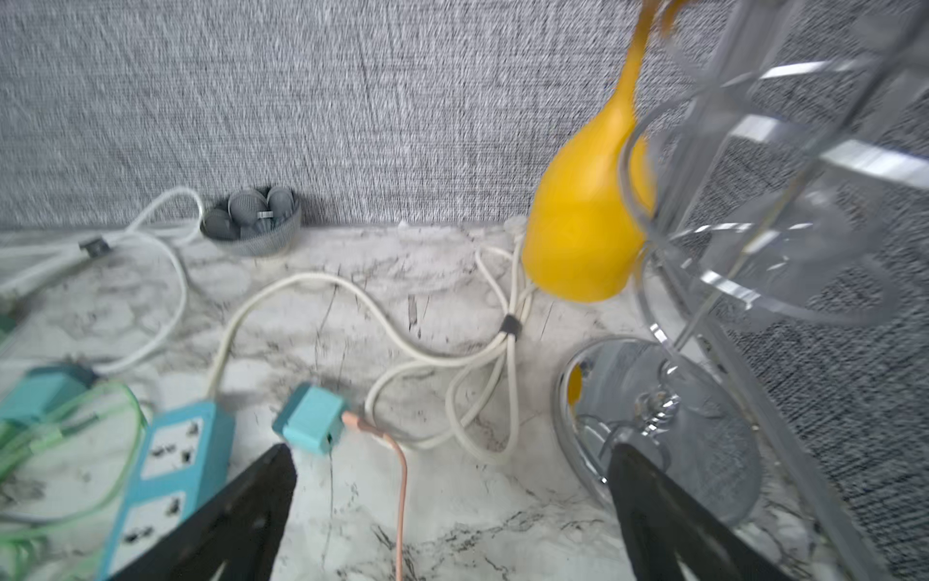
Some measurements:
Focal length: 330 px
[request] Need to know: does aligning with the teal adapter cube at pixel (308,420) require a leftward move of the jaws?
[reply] Yes
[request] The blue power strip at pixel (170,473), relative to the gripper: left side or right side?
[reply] The blue power strip at pixel (170,473) is positioned to the gripper's left.
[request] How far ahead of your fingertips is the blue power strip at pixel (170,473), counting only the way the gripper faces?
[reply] In the pointing direction, the distance still to close between the jaws and the blue power strip at pixel (170,473) is 83mm.
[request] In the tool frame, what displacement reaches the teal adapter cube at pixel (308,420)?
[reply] Measured from the fingertips in the gripper's frame, the teal adapter cube at pixel (308,420) lies 114mm to the left, 115mm down and 118mm forward.
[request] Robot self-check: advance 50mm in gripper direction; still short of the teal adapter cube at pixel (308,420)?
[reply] Yes
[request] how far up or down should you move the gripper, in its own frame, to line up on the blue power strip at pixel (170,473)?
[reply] The up/down move of the end effector in its own frame that lines it up with the blue power strip at pixel (170,473) is 125mm down.
